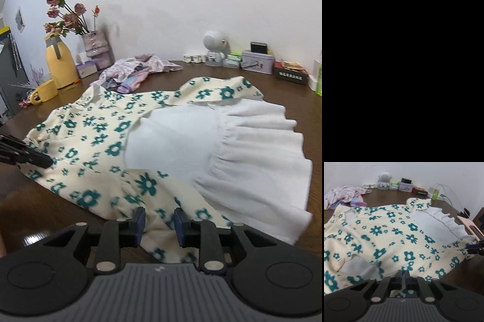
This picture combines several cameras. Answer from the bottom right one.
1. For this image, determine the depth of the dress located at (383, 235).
22.1 cm
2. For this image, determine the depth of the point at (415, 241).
23.3 cm
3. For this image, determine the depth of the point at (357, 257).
15.7 cm
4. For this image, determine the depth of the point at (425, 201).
39.4 cm
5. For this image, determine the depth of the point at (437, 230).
30.2 cm
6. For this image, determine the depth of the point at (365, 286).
7.4 cm
